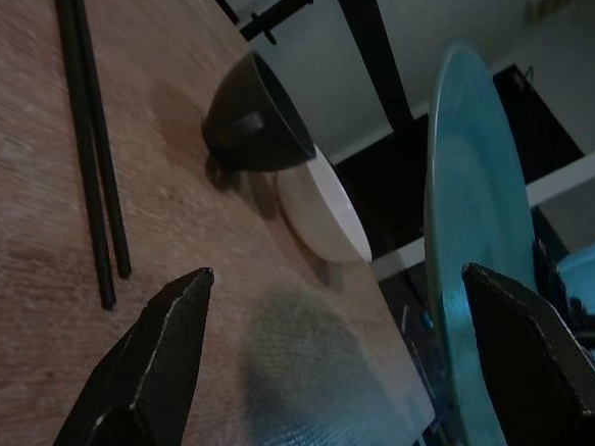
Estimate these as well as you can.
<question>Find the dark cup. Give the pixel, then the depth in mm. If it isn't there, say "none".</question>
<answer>(251, 118), 279 mm</answer>
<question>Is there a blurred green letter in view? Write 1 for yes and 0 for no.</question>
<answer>0</answer>
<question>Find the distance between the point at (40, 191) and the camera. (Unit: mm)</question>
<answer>~144 mm</answer>
